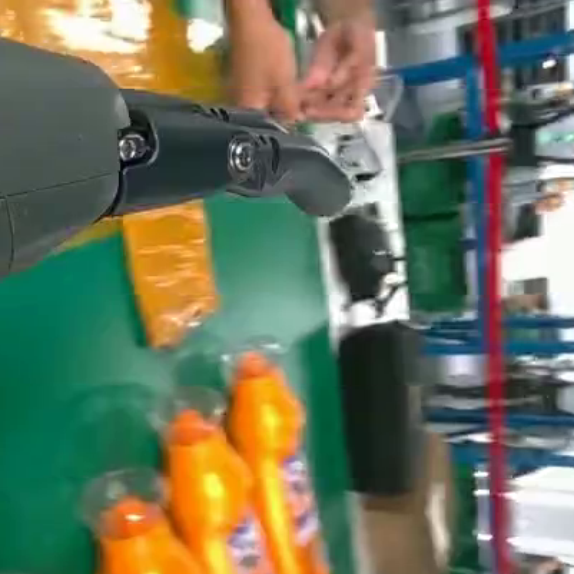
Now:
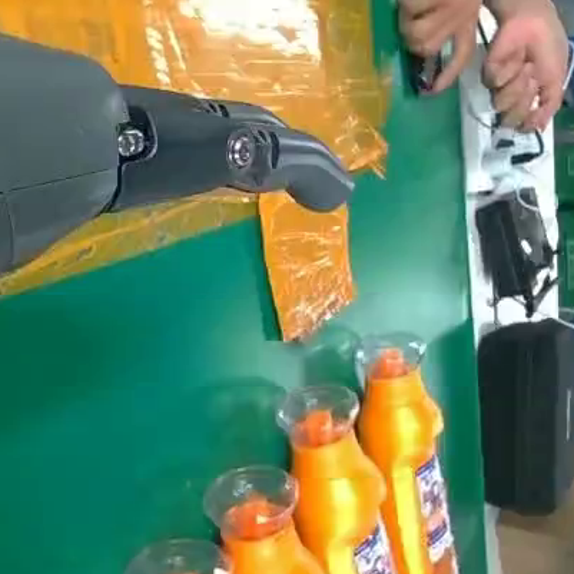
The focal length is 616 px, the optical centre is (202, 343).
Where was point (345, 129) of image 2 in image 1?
hidden
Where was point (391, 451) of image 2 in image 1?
[257, 446]
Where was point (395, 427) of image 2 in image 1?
[260, 424]
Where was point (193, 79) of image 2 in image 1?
hidden
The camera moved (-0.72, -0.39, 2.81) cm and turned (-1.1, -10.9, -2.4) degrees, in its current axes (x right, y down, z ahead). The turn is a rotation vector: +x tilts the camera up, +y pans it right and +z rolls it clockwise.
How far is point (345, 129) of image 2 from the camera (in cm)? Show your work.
In image 1: hidden, so can't triangulate
Depth ≈ 52.6 cm
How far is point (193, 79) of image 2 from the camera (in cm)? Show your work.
In image 1: hidden, so can't triangulate
Depth ≈ 39.7 cm
